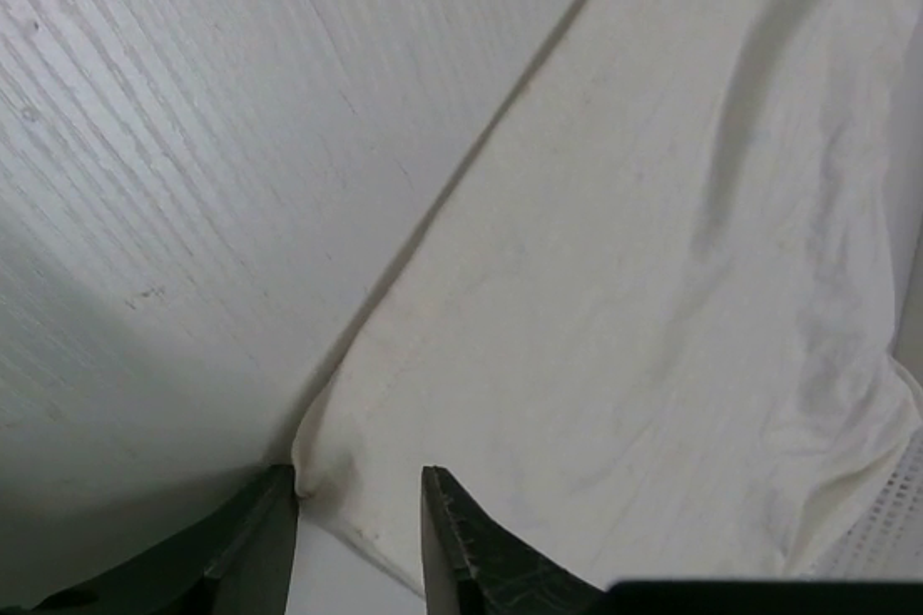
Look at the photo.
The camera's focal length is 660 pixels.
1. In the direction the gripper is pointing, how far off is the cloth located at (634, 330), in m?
around 0.095 meters
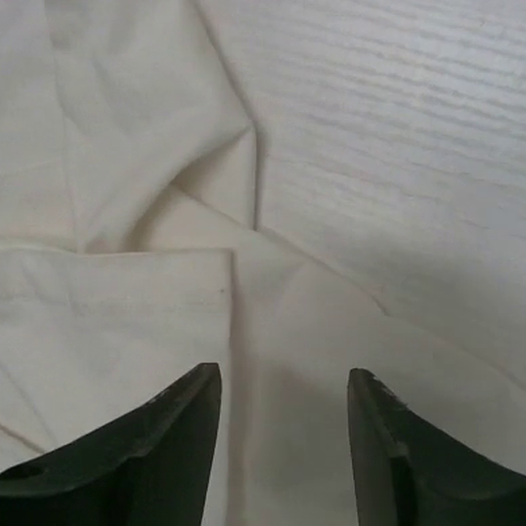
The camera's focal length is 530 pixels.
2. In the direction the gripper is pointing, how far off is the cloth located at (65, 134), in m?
around 0.104 meters
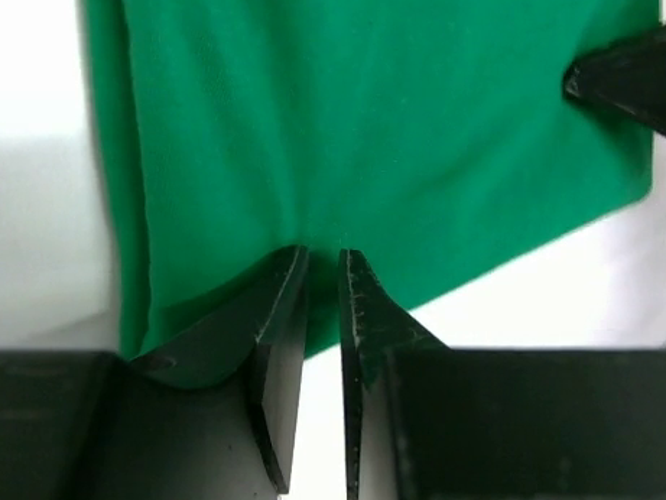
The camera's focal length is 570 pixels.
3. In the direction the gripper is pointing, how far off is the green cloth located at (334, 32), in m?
around 0.042 meters
